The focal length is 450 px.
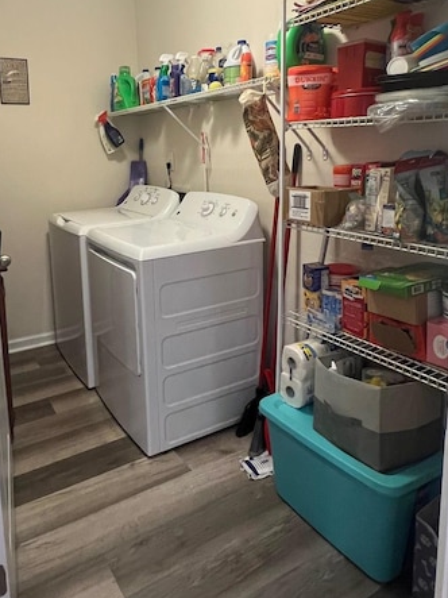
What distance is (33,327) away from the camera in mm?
2996

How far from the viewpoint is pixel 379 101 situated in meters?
1.30

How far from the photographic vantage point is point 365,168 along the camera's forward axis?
1499 millimetres

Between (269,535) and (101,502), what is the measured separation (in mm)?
624

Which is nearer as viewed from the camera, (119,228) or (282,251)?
(282,251)

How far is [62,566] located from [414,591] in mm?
1073

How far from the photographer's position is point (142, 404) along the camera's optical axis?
203 centimetres

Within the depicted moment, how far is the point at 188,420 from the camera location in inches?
84.8

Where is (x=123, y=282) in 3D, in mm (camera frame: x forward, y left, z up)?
(1919, 444, 87)

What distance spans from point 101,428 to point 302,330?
1119 millimetres

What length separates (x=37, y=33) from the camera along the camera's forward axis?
8.04 feet

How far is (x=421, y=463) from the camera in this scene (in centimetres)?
157

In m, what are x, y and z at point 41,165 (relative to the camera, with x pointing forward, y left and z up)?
(2.72, 1.21, 0.89)

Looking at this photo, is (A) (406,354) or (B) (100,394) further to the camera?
(B) (100,394)

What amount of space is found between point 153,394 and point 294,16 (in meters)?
1.58

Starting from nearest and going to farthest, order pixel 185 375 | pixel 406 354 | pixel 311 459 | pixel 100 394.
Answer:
pixel 406 354
pixel 311 459
pixel 185 375
pixel 100 394

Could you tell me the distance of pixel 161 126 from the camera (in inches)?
109

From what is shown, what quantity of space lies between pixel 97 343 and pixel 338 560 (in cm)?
135

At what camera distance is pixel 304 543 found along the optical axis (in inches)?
69.4

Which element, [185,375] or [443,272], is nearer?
[443,272]

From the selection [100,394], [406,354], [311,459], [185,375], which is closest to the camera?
[406,354]

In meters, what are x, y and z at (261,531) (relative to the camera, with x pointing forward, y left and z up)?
(1.79, -0.11, -0.78)

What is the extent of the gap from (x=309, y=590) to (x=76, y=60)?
291 cm
